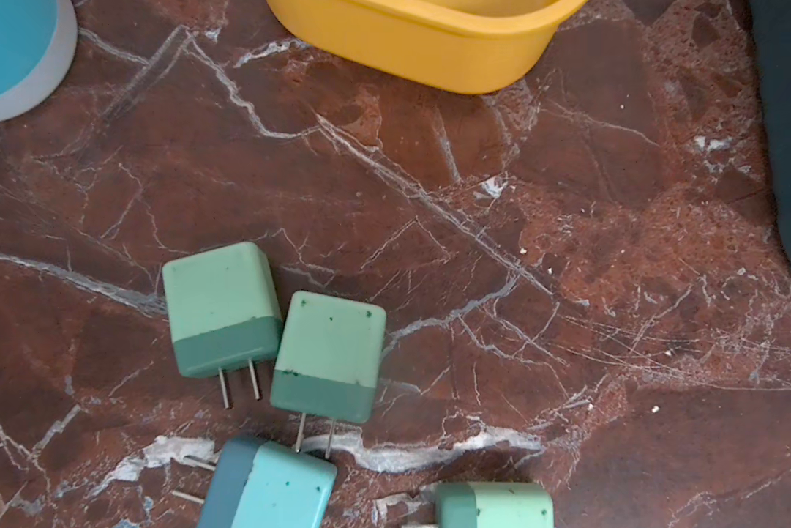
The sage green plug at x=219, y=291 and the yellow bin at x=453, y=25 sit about 131 mm from each other.
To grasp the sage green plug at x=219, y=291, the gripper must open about 43 mm.
